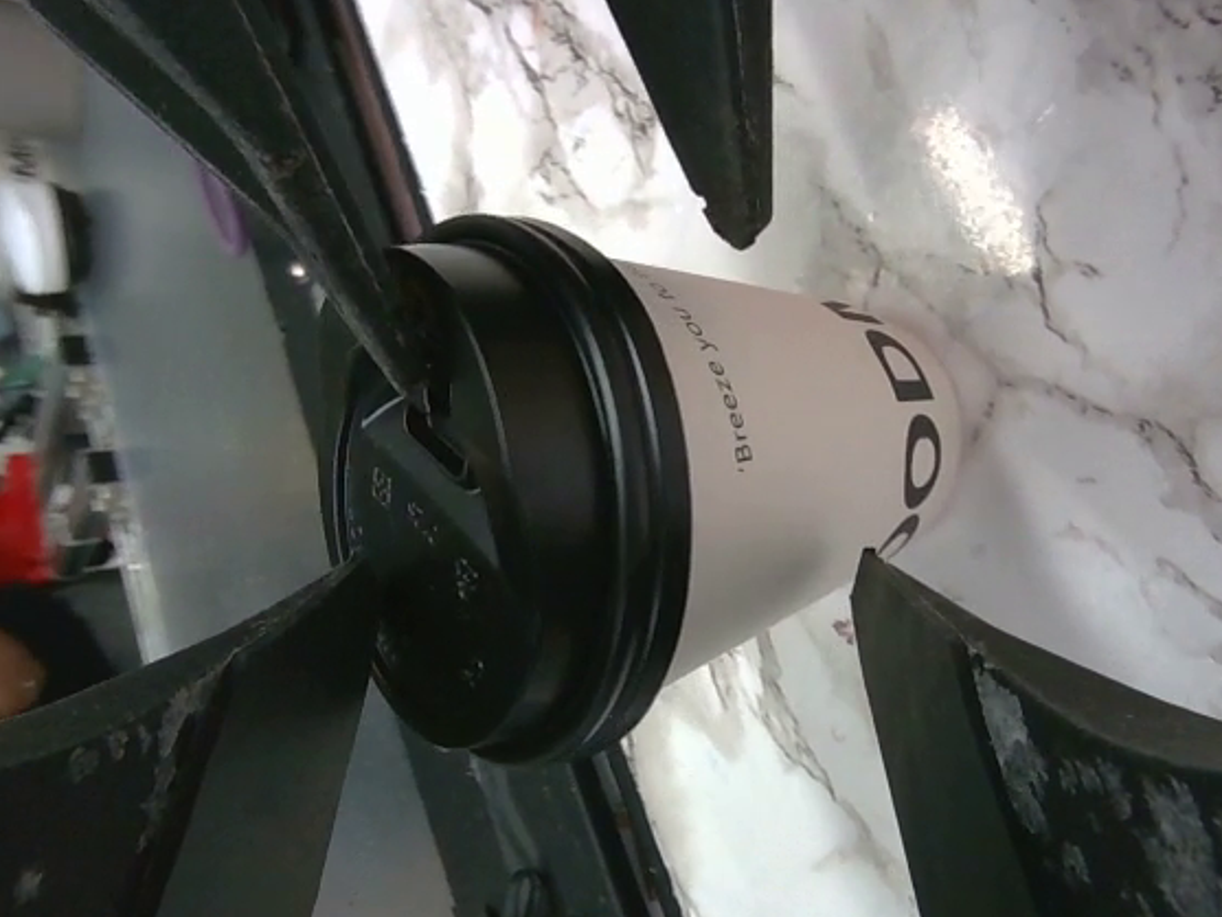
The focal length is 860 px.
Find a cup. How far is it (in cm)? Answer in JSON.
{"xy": [641, 459], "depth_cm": 11.3}
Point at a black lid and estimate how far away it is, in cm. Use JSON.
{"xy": [516, 503], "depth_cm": 10.9}
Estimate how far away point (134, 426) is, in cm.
70.6
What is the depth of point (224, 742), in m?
0.095
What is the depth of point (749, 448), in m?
0.129
